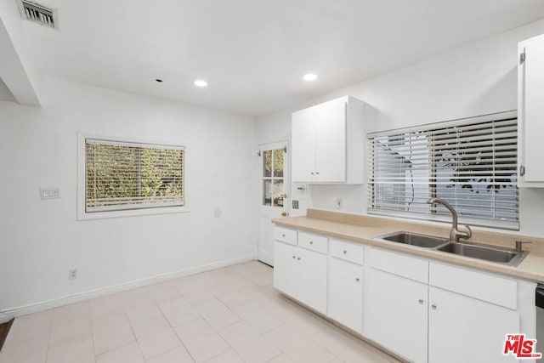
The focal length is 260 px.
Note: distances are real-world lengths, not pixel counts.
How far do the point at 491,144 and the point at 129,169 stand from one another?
383 centimetres

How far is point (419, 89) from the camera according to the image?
2.44 metres

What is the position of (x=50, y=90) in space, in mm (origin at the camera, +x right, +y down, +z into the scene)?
(-2423, -995, 2811)

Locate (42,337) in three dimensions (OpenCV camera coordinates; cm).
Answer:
(-208, 141, 232)

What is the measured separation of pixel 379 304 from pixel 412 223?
0.84 metres

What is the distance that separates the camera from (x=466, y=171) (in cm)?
217

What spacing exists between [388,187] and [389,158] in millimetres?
307

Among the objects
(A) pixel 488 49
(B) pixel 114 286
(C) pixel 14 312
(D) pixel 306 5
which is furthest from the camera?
(B) pixel 114 286

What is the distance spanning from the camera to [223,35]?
6.64ft

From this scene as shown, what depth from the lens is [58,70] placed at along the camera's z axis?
104 inches

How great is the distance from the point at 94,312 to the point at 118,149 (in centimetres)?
188

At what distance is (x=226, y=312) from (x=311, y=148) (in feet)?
6.74

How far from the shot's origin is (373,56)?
235cm

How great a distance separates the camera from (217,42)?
2.13 metres

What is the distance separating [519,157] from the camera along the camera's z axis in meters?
1.69

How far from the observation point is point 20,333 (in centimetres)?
238

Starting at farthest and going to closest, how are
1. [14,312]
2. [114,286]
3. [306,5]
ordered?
[114,286] → [14,312] → [306,5]

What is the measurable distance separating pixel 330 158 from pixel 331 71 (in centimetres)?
90

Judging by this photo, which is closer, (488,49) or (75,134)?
(488,49)

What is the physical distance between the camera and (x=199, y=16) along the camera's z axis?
5.90 feet

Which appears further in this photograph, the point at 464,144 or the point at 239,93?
the point at 239,93

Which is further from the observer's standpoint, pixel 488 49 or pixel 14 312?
pixel 14 312

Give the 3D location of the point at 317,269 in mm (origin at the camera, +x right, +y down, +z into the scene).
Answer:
(457, 880, 2582)
